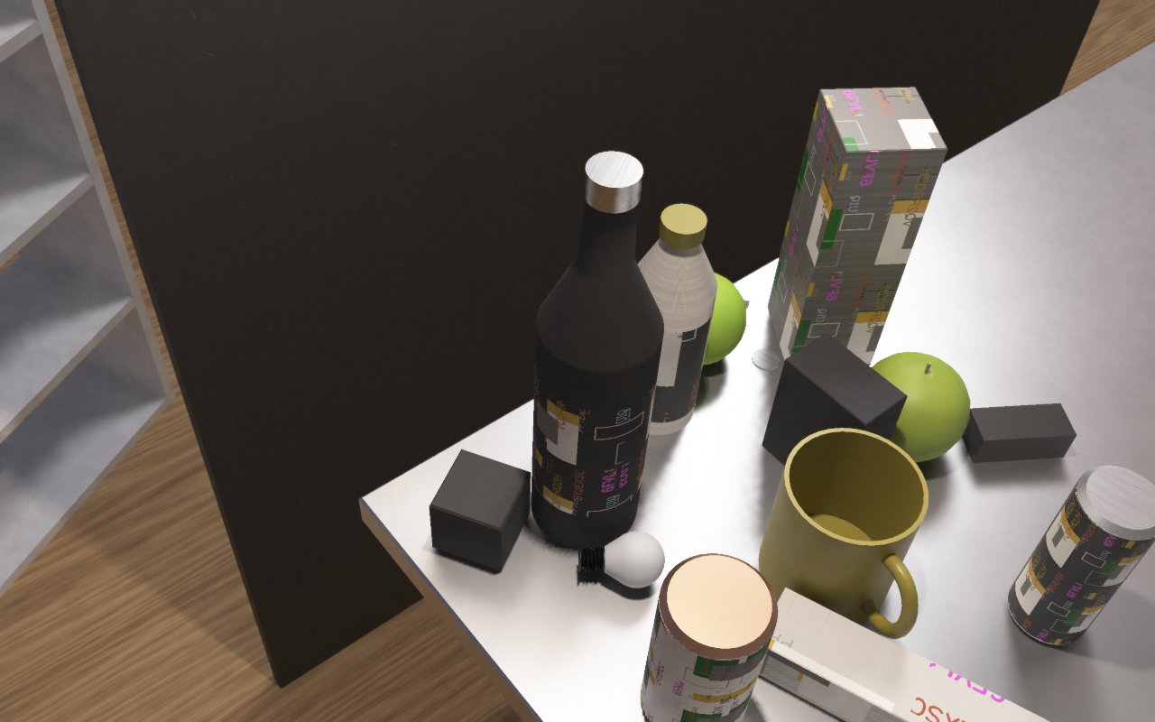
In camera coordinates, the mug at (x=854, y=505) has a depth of 79 centimeters.
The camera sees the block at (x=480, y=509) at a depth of 74 centimeters.
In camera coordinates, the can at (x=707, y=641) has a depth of 61 centimeters.
